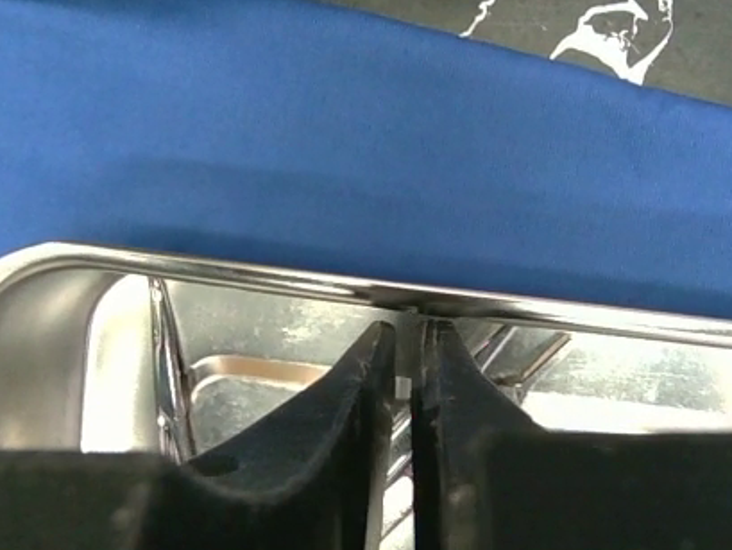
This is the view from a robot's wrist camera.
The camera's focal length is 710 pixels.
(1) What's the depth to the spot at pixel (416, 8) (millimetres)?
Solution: 178 millimetres
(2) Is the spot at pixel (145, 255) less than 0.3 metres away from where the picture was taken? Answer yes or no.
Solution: yes
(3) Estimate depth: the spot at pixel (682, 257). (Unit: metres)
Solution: 0.167 metres
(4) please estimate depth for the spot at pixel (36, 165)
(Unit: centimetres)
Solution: 18.9 centimetres
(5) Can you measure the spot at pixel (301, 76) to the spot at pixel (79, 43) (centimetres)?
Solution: 5.6 centimetres
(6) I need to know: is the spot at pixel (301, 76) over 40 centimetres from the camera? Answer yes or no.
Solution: no
